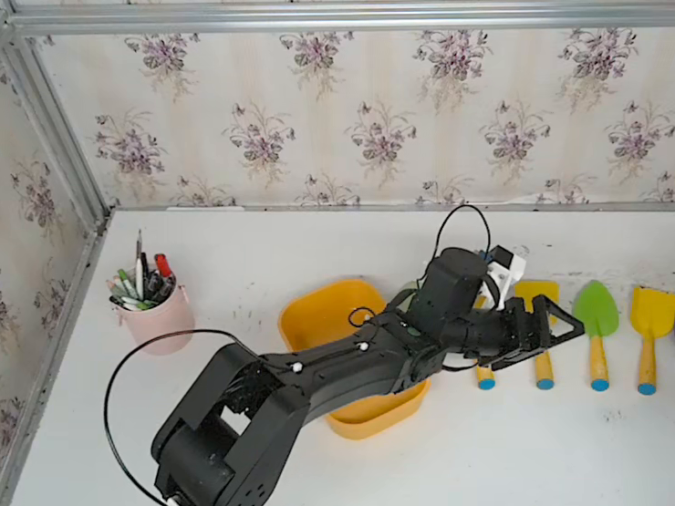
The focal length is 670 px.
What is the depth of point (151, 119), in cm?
112.2
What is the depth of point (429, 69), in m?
1.070
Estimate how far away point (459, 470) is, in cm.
92.2
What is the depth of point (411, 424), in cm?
95.4
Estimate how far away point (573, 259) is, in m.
1.166
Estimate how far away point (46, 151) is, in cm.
111.5
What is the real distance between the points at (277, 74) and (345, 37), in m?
0.125
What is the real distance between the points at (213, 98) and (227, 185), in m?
0.183
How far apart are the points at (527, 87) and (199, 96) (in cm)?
53.9
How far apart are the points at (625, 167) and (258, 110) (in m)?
0.662
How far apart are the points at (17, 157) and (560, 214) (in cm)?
92.8
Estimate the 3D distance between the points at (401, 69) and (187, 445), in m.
0.725
